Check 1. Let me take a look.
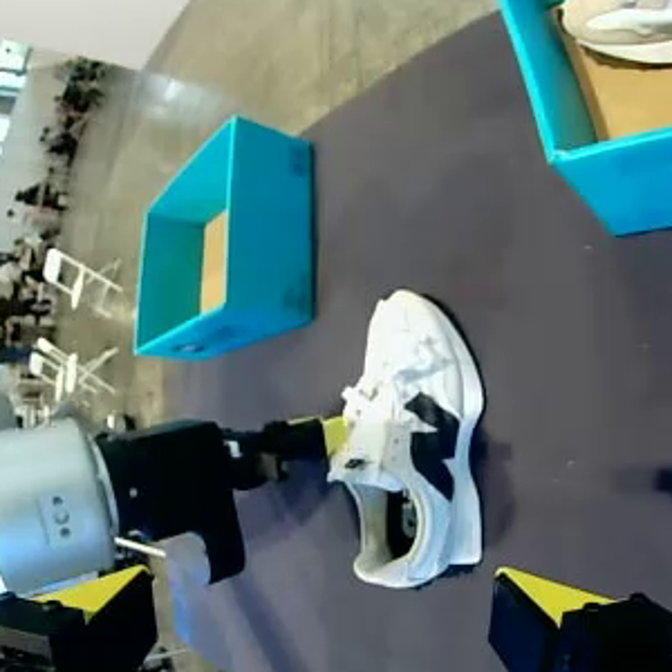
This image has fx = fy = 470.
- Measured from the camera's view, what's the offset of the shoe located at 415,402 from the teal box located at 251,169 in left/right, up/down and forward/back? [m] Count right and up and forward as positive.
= +0.182, -0.322, -0.164
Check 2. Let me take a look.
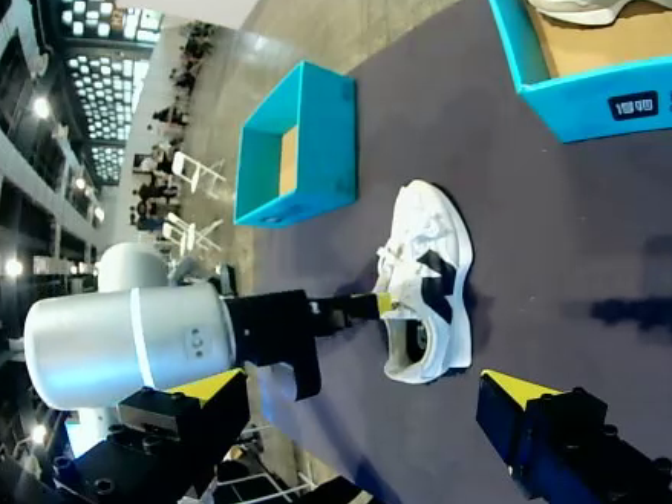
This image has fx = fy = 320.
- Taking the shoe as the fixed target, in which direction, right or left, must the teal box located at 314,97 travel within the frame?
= right
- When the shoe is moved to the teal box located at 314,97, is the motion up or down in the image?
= up
